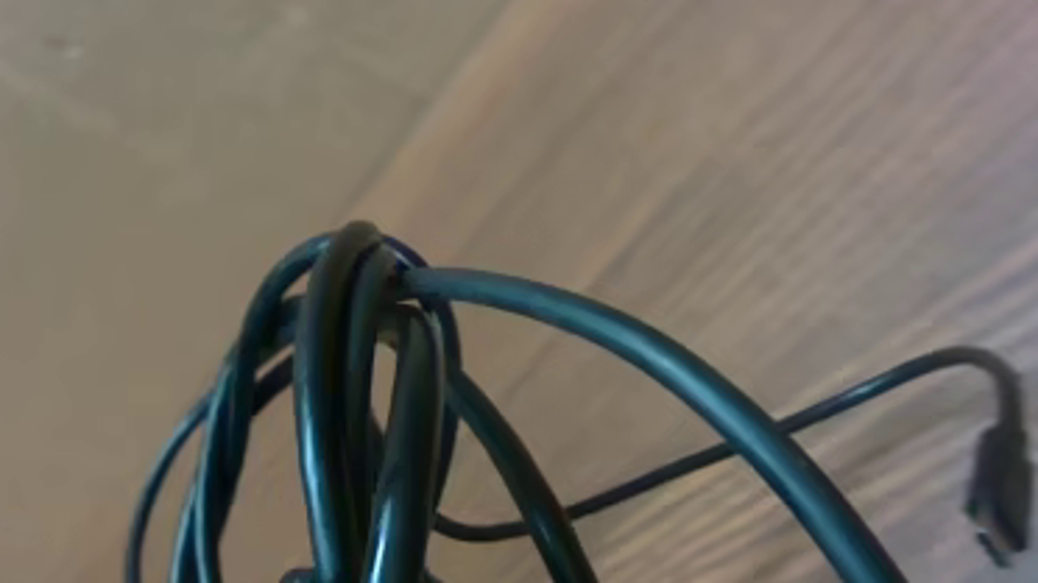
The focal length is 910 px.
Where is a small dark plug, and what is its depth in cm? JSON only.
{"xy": [1000, 492], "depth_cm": 23.0}
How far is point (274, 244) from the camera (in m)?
0.709
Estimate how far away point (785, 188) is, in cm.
33.1
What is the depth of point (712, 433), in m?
0.316
